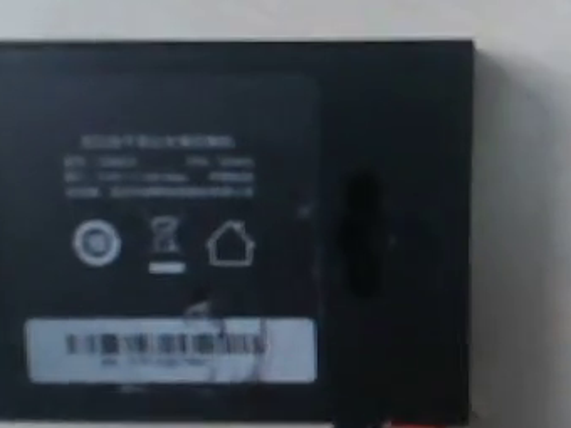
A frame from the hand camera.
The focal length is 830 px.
Tell me the distance between the camera and the white barcode label. Answer in cm. -> About 11.4 centimeters.
What would the white barcode label measure tip to tip in cm? -> It measures roughly 4.0 centimeters.
